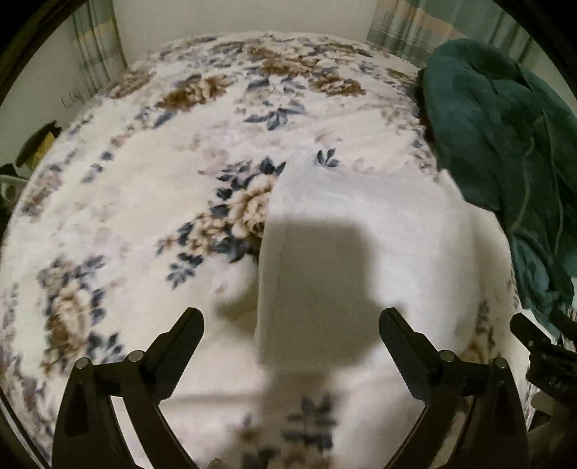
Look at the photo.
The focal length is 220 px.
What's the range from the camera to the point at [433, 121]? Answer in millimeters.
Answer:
324 mm
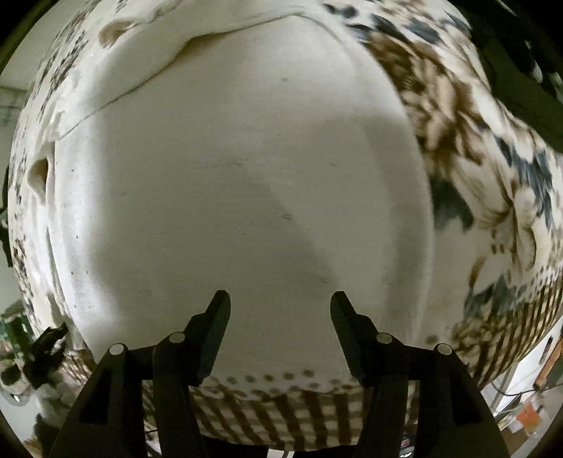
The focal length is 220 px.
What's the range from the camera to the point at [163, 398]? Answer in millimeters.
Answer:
43 mm
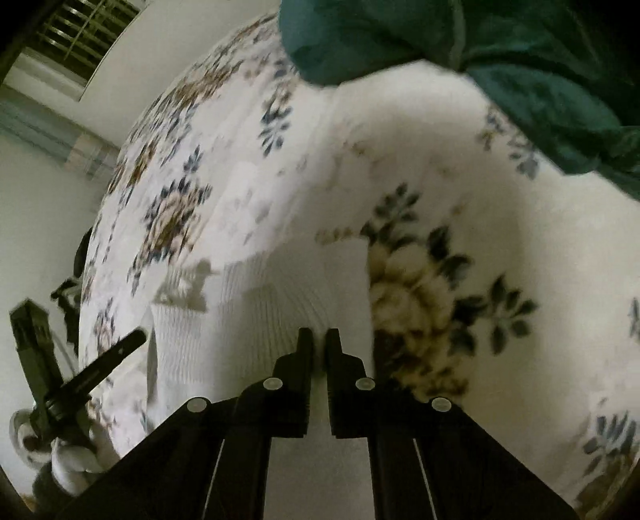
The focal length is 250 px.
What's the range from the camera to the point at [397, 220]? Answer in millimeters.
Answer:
188 mm
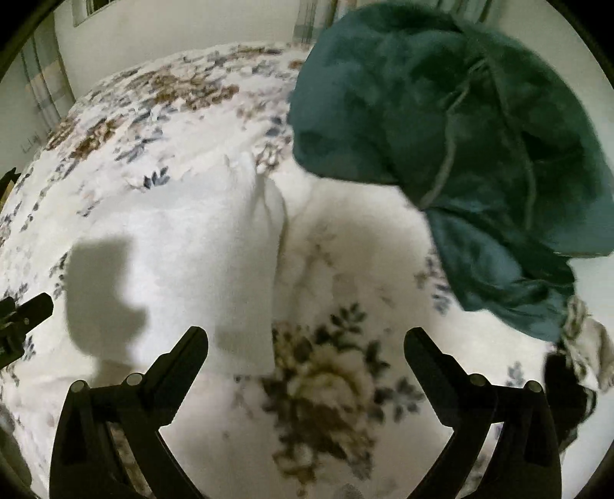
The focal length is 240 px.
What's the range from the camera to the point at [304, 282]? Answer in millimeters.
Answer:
232 mm
